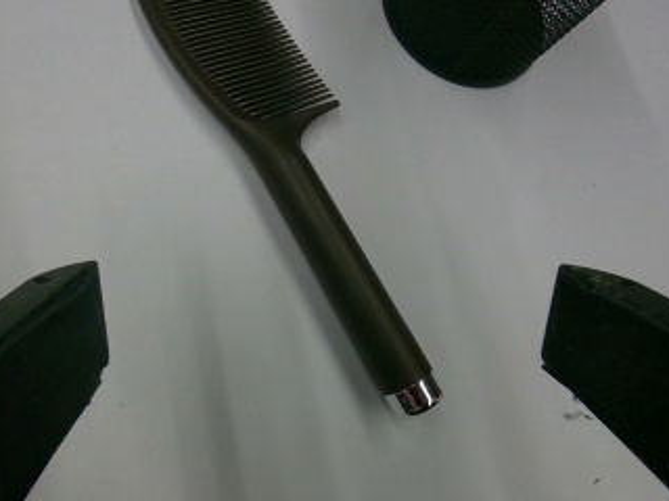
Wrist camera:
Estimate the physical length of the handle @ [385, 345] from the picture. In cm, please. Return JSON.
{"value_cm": 10.4}

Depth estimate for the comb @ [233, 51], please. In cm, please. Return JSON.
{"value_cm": 17.9}

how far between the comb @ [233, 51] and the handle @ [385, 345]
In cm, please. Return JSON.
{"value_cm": 12.7}

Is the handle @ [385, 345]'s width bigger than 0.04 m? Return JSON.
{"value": false}

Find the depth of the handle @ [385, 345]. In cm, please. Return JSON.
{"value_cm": 14.7}

